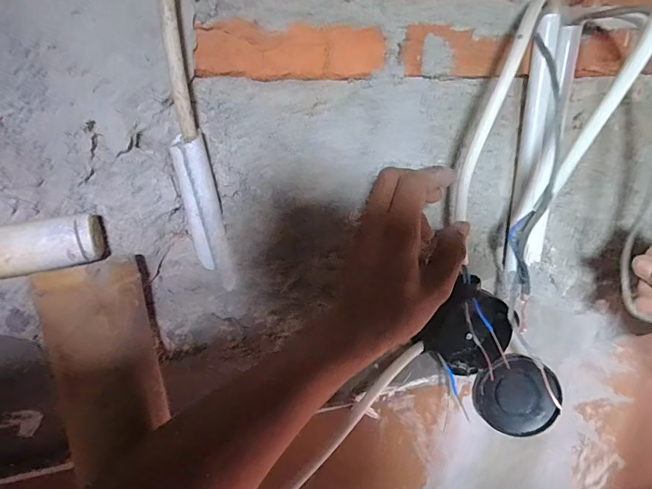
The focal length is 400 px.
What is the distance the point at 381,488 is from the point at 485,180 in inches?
14.19

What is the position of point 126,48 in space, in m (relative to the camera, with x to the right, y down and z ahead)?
(-0.144, -0.141, 0.300)

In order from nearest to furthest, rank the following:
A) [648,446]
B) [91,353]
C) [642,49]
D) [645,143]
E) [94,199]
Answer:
[642,49] < [91,353] < [94,199] < [645,143] < [648,446]

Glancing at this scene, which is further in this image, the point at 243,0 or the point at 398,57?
the point at 398,57

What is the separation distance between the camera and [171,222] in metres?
0.350

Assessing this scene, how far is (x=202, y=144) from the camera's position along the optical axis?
31.9cm

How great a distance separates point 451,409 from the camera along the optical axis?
1.452 feet

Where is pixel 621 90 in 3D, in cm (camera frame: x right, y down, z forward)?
(17.5, -9.1, 24.1)

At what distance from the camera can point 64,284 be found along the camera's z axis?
25.7cm

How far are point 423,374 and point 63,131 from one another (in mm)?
384

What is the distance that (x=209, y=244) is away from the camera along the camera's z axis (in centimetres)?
34.1

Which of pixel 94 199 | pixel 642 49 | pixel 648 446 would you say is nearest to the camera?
pixel 642 49

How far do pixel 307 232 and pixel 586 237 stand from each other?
12.59 inches

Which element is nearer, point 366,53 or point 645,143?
point 366,53

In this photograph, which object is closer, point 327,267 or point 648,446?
point 327,267

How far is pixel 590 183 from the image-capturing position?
1.483 ft

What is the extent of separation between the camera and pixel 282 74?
0.336m

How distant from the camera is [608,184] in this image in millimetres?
452

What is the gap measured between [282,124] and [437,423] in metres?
0.356

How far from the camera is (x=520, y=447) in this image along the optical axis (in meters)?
0.487

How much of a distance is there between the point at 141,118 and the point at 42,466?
29.6 cm

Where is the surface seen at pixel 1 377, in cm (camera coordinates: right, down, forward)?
(-24.9, 10.3, 31.2)
